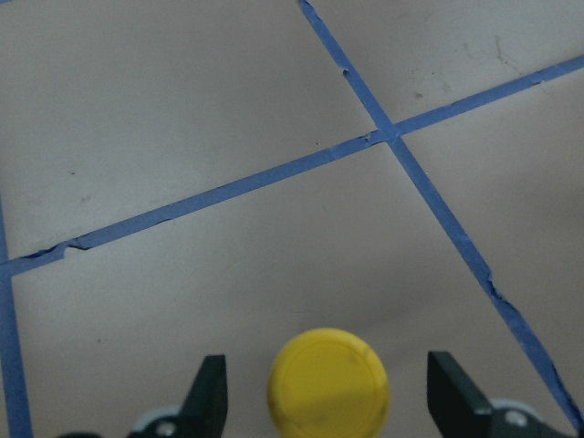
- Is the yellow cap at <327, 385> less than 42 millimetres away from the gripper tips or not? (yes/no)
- Yes.
